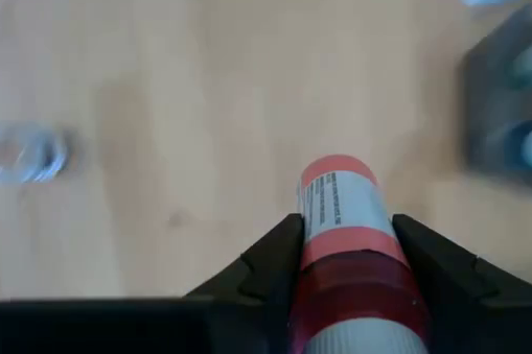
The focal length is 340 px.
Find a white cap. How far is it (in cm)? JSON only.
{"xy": [363, 339], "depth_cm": 5.9}
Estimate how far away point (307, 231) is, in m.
0.09
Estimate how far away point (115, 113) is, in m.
0.28
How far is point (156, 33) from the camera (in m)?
0.28
